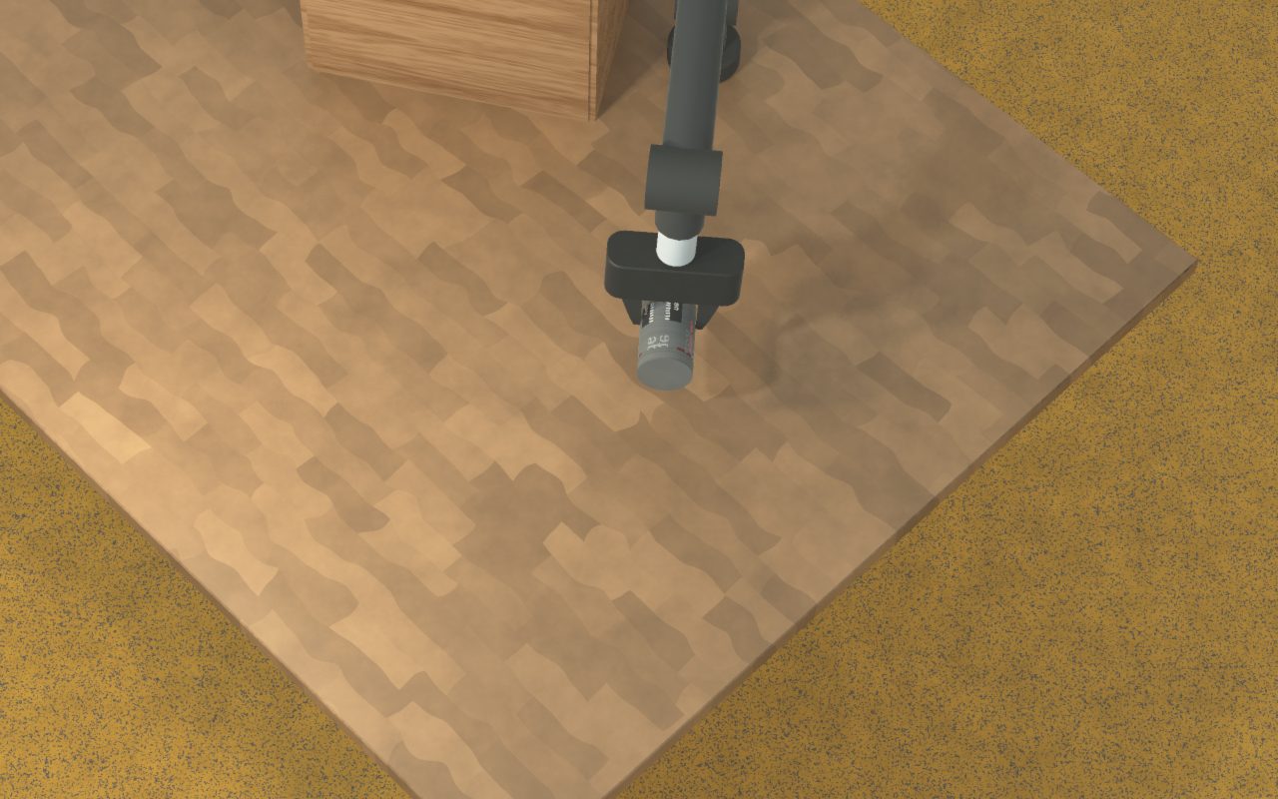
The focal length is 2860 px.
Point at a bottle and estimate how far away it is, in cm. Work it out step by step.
Position in the image: (666, 345)
Endpoints: (663, 390), (669, 303)
Apparent span = √((669 - 663)² + (390 - 303)²) = 87 px
True span ≈ 9.8 cm
Depth = focal length × true span / apparent span = 2860 × 9.8 / 87 = 322.2 cm
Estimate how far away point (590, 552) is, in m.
3.230
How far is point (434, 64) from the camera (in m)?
3.520
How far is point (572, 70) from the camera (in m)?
3.471
